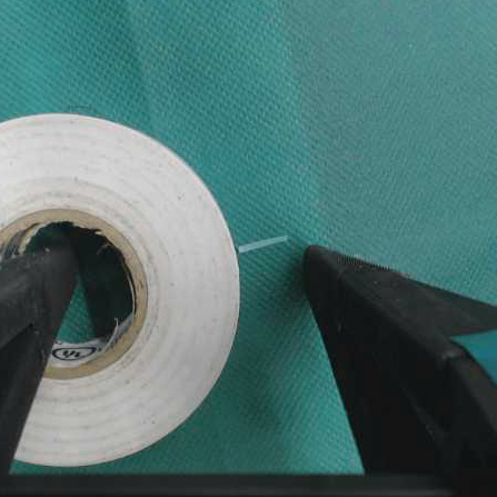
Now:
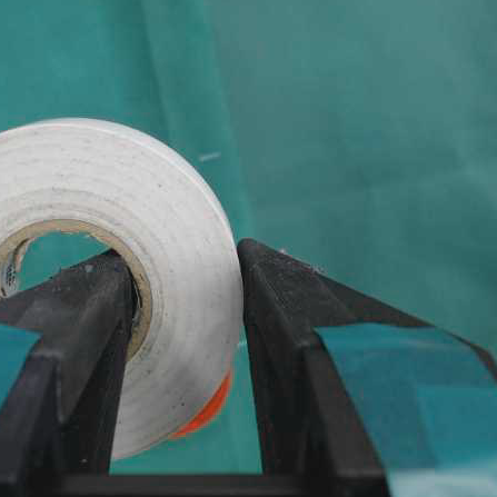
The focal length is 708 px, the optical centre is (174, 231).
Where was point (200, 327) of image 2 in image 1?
moved
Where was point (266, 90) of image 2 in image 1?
[416, 105]
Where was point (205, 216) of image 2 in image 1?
moved
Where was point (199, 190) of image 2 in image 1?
moved
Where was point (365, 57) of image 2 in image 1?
out of view
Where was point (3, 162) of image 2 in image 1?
moved
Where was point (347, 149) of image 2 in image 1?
out of view
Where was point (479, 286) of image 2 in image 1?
out of view
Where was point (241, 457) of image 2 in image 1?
out of view
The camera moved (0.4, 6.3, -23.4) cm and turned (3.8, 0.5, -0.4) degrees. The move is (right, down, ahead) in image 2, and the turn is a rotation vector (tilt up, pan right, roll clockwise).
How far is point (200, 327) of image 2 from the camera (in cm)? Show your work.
Same point in image 1: it moved, so can't triangulate
Depth by eye ≈ 14.8 cm
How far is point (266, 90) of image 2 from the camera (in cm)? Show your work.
Same point in image 1: (416, 105)
Lens distortion: small
With the camera's turn undone = (416, 105) rotated by (-3.8, -0.5, 0.4) degrees = (408, 155)
Parallax in x = 408 − 266 = 142 px
Pixels from centre = 408 − 174 = 234 px
Depth = (focal length × move right − pixels from centre × move ahead) ÷ parallax = (708 × 0.4 − 234 × (-23.4)) ÷ 142 = (283.2 − (-5475.6)) ÷ 142 = 5758.8 ÷ 142 = 40.6 cm
